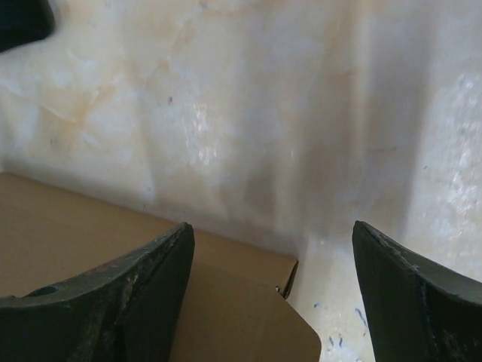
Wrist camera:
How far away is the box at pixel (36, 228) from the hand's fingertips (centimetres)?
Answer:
12 centimetres
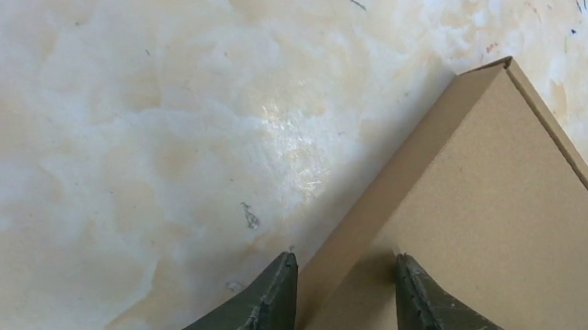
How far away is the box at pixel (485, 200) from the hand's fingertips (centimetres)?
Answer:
6 centimetres
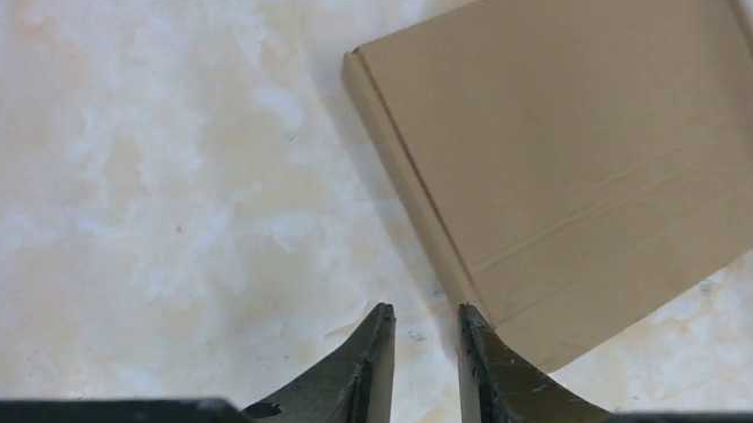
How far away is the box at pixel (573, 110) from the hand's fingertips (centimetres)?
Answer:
13 centimetres
